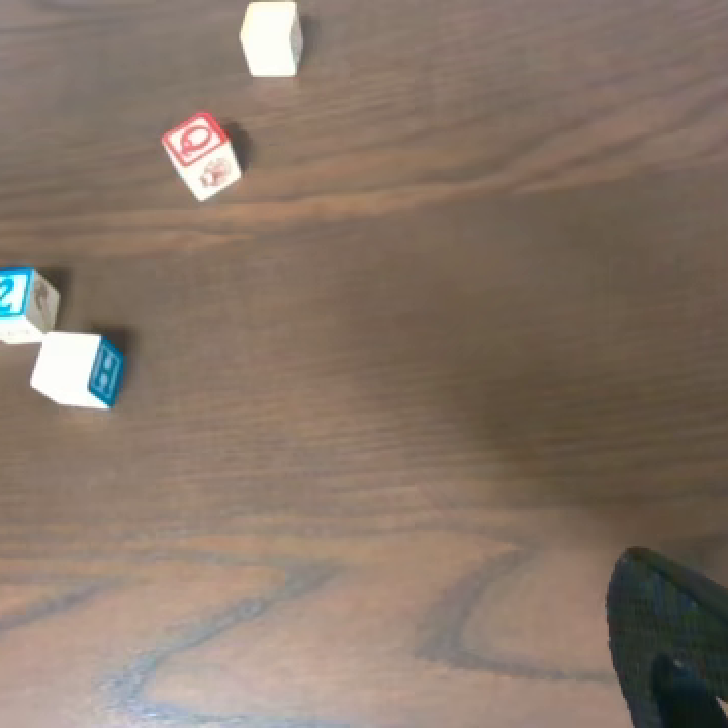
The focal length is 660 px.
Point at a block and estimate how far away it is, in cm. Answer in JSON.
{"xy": [197, 144], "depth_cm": 35.9}
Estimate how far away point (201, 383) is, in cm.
33.6
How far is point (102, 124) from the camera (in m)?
0.42
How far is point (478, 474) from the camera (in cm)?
29.2
